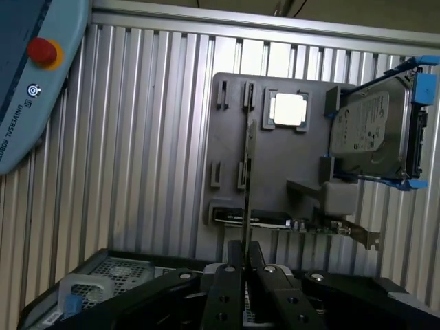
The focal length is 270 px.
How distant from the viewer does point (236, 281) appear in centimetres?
9.8

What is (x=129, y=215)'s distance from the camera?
1.273ft

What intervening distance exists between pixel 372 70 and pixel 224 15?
0.762ft

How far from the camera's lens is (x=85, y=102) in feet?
1.252

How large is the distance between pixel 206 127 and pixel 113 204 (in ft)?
0.570

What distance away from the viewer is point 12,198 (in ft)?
1.254

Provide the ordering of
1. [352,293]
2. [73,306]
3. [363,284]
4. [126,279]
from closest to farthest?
1. [352,293]
2. [73,306]
3. [126,279]
4. [363,284]

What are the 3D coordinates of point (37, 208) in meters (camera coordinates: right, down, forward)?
(-0.261, 0.058, 0.384)

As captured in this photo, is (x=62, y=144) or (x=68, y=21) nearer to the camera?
(x=68, y=21)

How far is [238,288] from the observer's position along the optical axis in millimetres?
92

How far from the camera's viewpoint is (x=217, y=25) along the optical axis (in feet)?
1.275

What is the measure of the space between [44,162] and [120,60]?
18.1 centimetres

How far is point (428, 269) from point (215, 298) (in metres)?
0.459

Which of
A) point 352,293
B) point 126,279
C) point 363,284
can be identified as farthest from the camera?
point 363,284

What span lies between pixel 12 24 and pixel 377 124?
44.6cm

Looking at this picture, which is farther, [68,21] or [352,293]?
[68,21]

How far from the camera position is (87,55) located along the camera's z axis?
38.0cm

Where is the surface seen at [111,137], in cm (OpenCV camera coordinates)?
(-15.3, -4.4, 38.3)

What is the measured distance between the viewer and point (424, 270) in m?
0.401

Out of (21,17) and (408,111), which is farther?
(21,17)

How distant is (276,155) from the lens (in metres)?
0.382

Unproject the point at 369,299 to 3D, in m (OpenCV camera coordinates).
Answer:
(0.047, 0.042, 0.085)

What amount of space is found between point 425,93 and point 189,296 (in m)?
0.256
